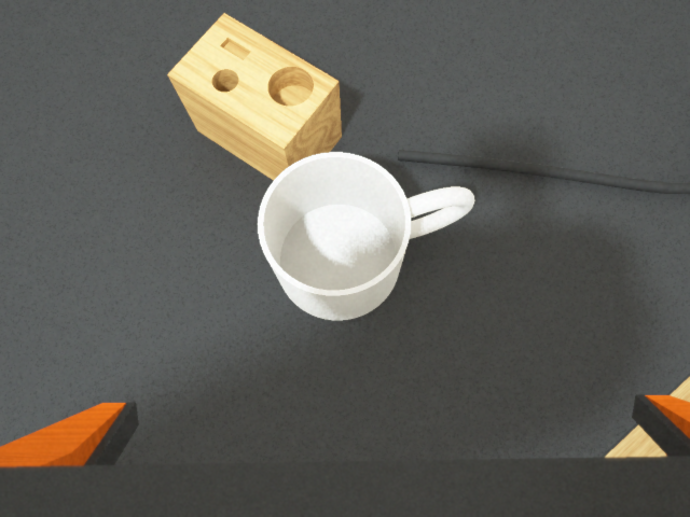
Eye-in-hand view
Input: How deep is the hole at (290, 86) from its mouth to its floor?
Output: 17 mm
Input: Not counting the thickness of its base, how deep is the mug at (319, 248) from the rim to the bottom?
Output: 61 mm
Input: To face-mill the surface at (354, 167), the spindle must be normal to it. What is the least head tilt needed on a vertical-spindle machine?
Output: 90 deg
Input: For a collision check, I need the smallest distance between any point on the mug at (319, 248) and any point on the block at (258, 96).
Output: 13 mm
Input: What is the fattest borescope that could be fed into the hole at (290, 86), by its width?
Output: 25 mm
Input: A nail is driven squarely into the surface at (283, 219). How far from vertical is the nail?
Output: 90 deg
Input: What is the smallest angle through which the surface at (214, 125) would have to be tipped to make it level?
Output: 90 deg
